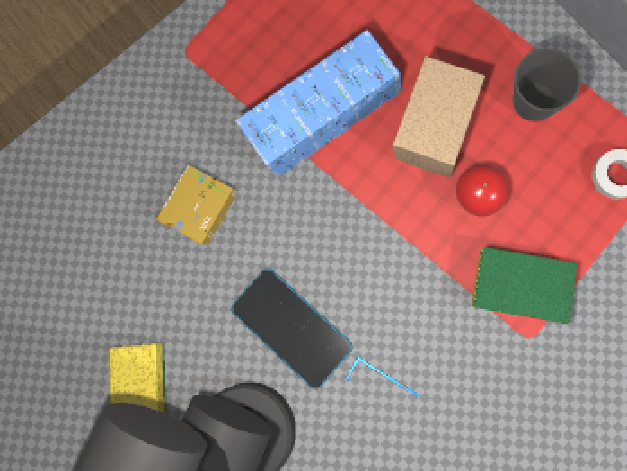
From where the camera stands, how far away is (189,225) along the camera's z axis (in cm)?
85.3

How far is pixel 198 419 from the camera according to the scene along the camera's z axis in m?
0.663

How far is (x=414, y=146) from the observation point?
766 millimetres

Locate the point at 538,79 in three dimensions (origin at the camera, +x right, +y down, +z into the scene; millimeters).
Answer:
(283, -194, 821)

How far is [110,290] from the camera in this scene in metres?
0.890

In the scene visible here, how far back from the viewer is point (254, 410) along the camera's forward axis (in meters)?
0.808

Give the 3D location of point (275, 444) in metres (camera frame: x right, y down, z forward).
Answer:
(-0.039, 0.236, 0.807)

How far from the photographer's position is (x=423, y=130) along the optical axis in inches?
30.16

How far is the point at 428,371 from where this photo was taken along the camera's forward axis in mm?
823

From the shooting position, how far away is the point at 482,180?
2.544 ft

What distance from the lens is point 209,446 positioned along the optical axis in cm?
63.6
